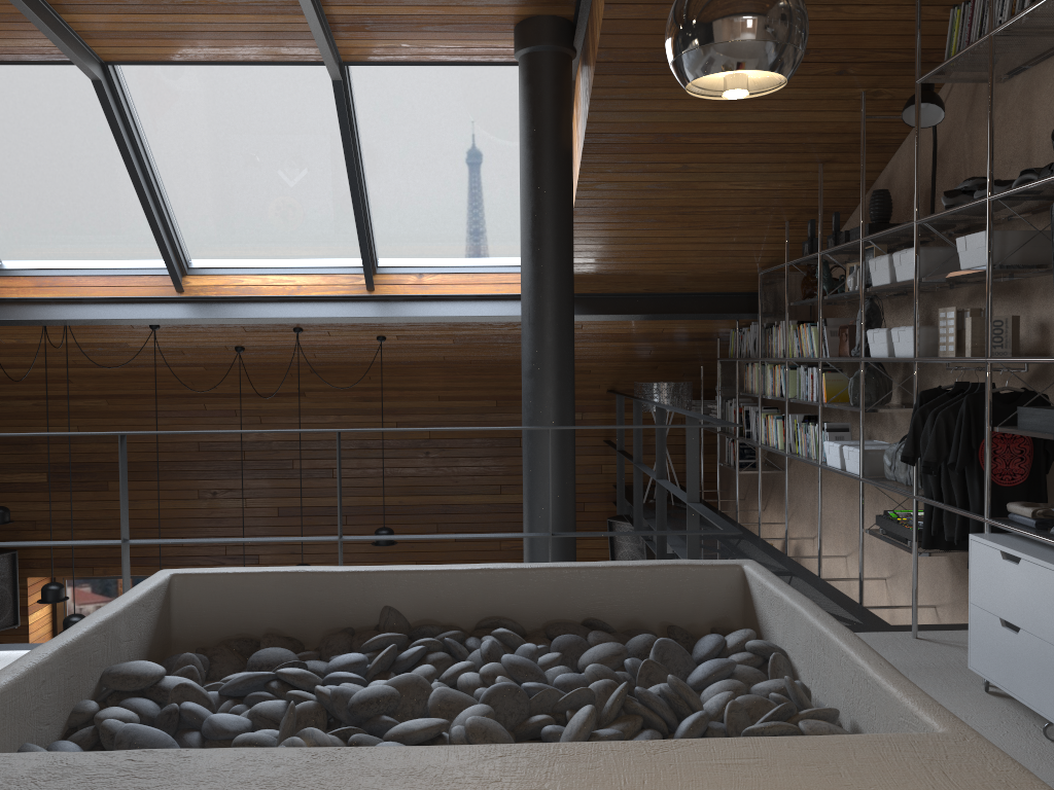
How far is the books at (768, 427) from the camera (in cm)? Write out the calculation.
Edges: (771, 408), (765, 444)
True size ≈ 25.6 cm
Apparent size = √((771 - 765)² + (444 - 408)²) = 36 px
Focal length ≈ 910 px
Depth = focal length · true size / apparent size = 910 · 25.6 / 36 = 647.1 cm
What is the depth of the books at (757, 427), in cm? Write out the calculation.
Edges: (755, 406), (755, 441)
True size ≈ 25.0 cm
Apparent size = 441 - 406 = 35 px
Depth = focal length · true size / apparent size = 910 · 25.0 / 35 = 650.0 cm
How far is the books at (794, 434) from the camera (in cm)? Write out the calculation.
Edges: (797, 413), (791, 453)
True size ≈ 24.7 cm
Apparent size = √((797 - 791)² + (453 - 413)²) = 40 px
Depth = focal length · true size / apparent size = 910 · 24.7 / 40 = 561.9 cm
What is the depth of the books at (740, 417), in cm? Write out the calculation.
Edges: (726, 401), (753, 436)
True size ≈ 34.2 cm
Apparent size = √((753 - 726)² + (436 - 401)²) = 44 px
Depth = focal length · true size / apparent size = 910 · 34.2 / 44 = 707.3 cm
